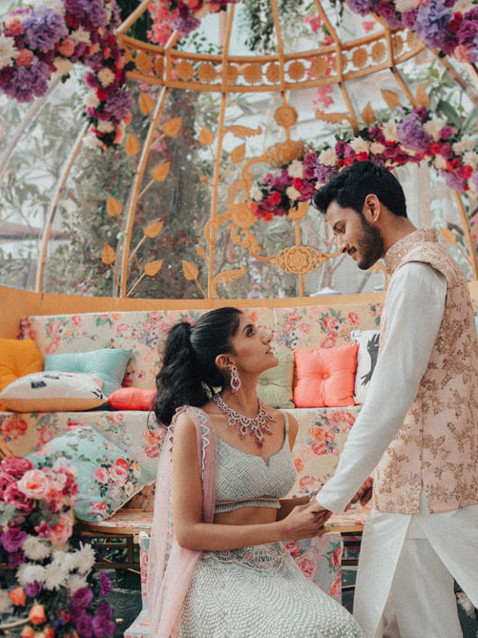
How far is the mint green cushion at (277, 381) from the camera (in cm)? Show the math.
Opposite edges: (278, 347), (277, 408)
Real size ~ 38.2 cm
Size in pixels = sqrt((278 - 277)**2 + (408 - 347)**2) = 61 px
Focal length ~ 790 px
Depth = focal length * real size / size in pixels = 790 * 38.2 / 61 = 494.7 cm
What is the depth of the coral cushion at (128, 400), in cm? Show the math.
Opposite edges: (107, 398), (155, 399)
Real size ~ 27.0 cm
Size in pixels = sqrt((155 - 107)**2 + (399 - 398)**2) = 48 px
Depth = focal length * real size / size in pixels = 790 * 27.0 / 48 = 444.4 cm
